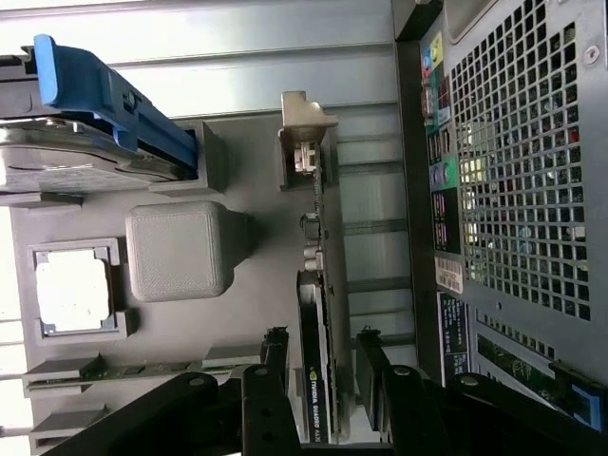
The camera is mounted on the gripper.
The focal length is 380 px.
Seen from the camera, which is farther off, the gpu @ (318, 381) or the point at (221, 315)?
The point at (221, 315).
From the camera, how far is the point at (39, 72)?
3.4 inches.
nearer the camera? the point at (181, 53) or the point at (439, 100)
The point at (439, 100).
Need depth of the point at (350, 199) from the camera.
9.9 inches.
